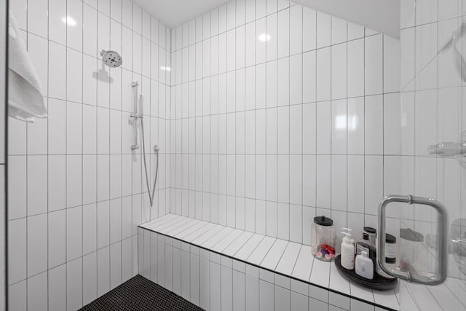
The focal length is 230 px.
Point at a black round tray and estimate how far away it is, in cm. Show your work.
Pixel: (365, 282)
Opposite edges: (335, 264), (394, 288)
Size in pixels = √((394 − 335)² + (288 − 264)²) = 64 px
True size ≈ 29.8 cm
Distance = focal length × true size ÷ size in pixels = 230 × 29.8 ÷ 64 = 107.1 cm
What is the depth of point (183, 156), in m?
2.018
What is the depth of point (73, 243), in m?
1.422
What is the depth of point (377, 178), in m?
1.278
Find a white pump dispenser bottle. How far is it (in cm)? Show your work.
Pixel: (347, 250)
Opposite edges: (346, 228), (348, 269)
Size in pixels = √((348 − 346)² + (269 − 228)²) = 41 px
True size ≈ 21.6 cm
Distance = focal length × true size ÷ size in pixels = 230 × 21.6 ÷ 41 = 121.2 cm
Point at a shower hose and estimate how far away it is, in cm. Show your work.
Pixel: (145, 166)
Opposite edges: (141, 117), (153, 205)
Size in pixels = √((153 − 141)² + (205 − 117)²) = 89 px
True size ≈ 72.6 cm
Distance = focal length × true size ÷ size in pixels = 230 × 72.6 ÷ 89 = 187.6 cm
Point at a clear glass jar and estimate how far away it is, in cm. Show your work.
Pixel: (322, 238)
Opposite edges: (321, 216), (325, 261)
Size in pixels = √((325 − 321)² + (261 − 216)²) = 45 px
True size ≈ 26.0 cm
Distance = focal length × true size ÷ size in pixels = 230 × 26.0 ÷ 45 = 132.9 cm
